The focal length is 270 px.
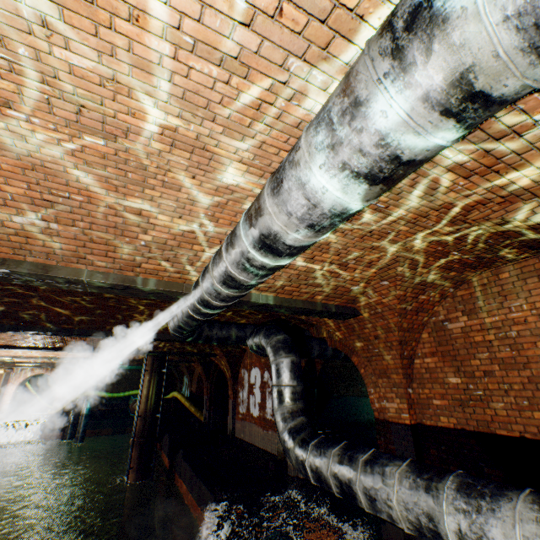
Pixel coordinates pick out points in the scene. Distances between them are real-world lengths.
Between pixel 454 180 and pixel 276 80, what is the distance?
187cm

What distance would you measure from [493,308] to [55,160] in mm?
6059

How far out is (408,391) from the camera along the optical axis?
17.5 ft

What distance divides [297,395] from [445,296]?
10.9ft

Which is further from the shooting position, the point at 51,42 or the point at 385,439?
the point at 385,439

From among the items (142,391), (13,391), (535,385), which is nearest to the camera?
(535,385)

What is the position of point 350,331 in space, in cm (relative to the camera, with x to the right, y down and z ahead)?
(181, 137, 605)

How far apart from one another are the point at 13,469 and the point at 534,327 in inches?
1299

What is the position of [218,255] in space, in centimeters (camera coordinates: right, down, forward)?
(-57, -16, 297)

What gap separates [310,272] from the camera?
4.20 m

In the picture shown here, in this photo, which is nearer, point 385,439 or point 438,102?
point 438,102

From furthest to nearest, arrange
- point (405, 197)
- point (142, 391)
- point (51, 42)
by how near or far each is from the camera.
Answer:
point (142, 391) → point (405, 197) → point (51, 42)

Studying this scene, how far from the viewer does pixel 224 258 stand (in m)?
2.77

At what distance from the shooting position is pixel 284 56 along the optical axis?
1.48 metres

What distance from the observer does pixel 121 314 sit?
6.95 meters

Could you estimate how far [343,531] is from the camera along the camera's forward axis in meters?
6.30

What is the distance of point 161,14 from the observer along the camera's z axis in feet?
4.35

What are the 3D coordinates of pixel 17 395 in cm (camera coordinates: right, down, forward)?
(-2539, 1259, 2712)

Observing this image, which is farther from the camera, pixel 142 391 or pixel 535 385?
pixel 142 391

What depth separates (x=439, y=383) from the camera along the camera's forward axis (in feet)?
16.4

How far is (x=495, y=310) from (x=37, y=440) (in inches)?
1238

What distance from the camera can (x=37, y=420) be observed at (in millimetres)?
24391

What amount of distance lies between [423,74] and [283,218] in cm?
108
